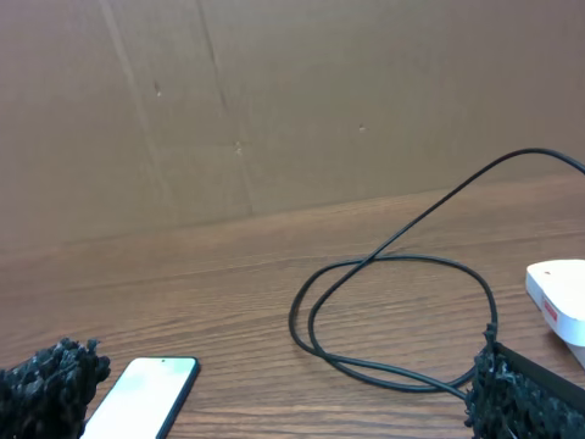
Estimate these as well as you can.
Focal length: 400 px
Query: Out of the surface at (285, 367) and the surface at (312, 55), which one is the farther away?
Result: The surface at (312, 55)
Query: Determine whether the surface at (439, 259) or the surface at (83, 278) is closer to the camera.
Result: The surface at (439, 259)
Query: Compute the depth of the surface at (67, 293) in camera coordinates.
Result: Around 21.8 inches
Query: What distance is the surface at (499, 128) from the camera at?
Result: Around 21.9 inches
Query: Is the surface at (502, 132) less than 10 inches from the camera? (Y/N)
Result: N
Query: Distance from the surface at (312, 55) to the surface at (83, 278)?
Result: Around 18.3 inches
